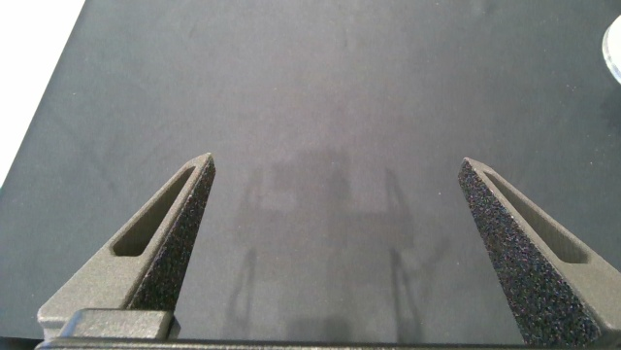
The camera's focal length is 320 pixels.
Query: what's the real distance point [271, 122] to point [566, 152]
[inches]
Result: about 10.0 inches
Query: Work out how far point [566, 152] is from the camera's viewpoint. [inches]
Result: about 10.4 inches
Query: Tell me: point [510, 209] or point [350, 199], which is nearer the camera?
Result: point [510, 209]
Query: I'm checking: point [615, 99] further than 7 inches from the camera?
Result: yes
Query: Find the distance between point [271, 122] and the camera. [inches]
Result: about 11.0 inches
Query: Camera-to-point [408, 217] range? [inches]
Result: about 9.6 inches
